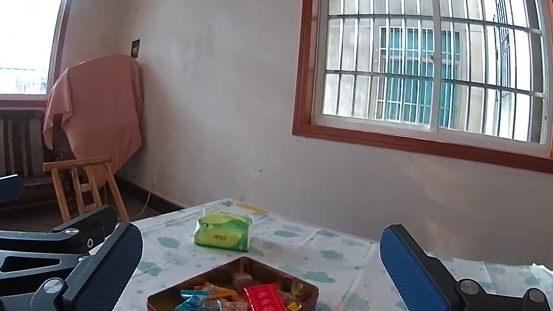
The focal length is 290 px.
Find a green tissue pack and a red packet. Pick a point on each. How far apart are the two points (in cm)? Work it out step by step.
Green tissue pack: pixel (218, 230), depth ≈ 66.0 cm
Red packet: pixel (267, 307), depth ≈ 39.9 cm
Gap across the image ≈ 12.2 cm
Depth gap = 66.0 - 39.9 = 26.1 cm
Total distance = √(gap across the image² + depth gap²) = √(12.2² + 26.1²) = 28.8 cm
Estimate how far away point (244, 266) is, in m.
0.529
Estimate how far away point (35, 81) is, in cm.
219.1
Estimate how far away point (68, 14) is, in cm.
225.5
